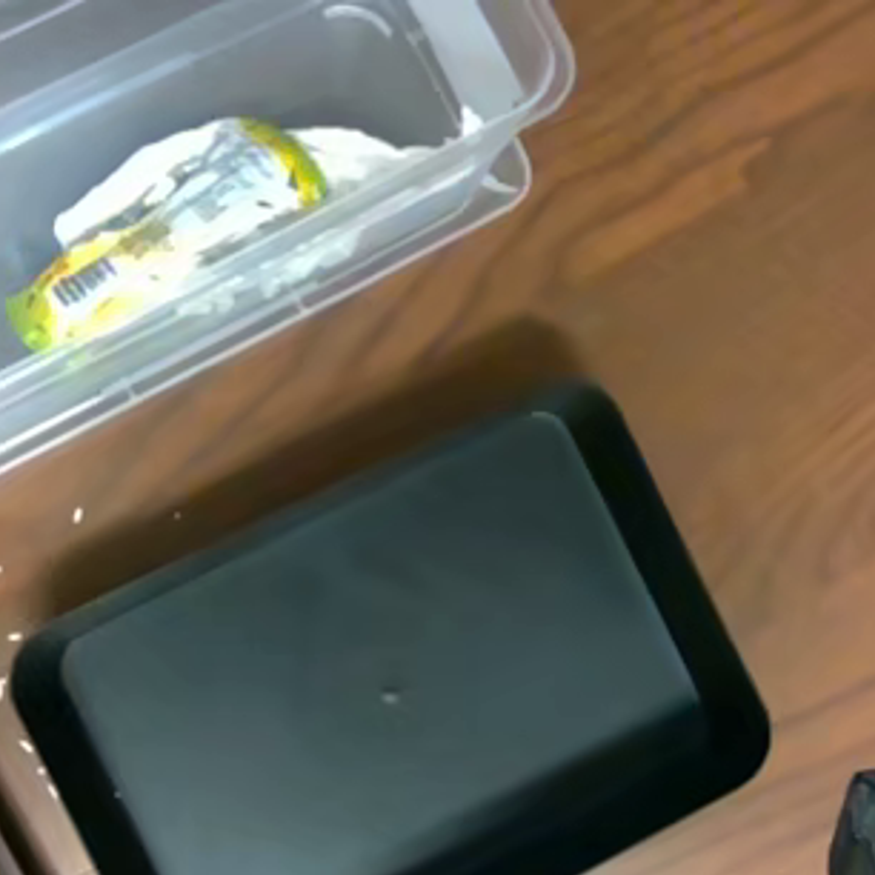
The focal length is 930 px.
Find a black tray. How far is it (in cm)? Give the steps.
Position in the image: (407, 702)
Endpoints: (94, 863), (690, 565)
Size in the image = √((690 - 94)² + (863 - 565)²) = 666 px
Physical size ≈ 27.8 cm
Distance = focal length · physical size / size in the image = 930 · 27.8 / 666 = 38.8 cm
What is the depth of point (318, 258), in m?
0.383
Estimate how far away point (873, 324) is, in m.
0.432
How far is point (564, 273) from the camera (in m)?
0.422
